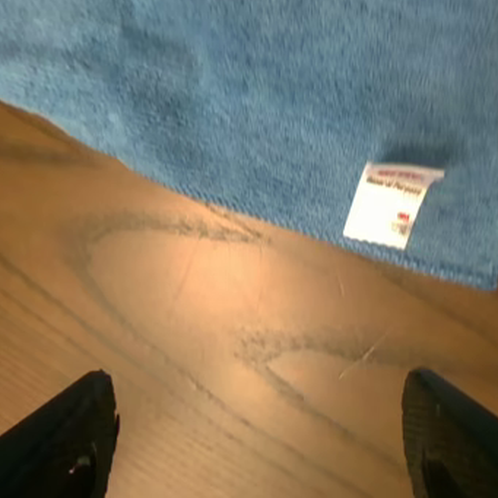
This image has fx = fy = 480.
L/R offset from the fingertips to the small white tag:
right: 4.6 cm
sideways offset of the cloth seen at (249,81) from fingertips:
left: 0.2 cm
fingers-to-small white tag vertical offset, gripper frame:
up: 2.2 cm
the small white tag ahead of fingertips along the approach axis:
7.6 cm
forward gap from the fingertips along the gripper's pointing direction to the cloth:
9.9 cm
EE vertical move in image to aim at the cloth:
up
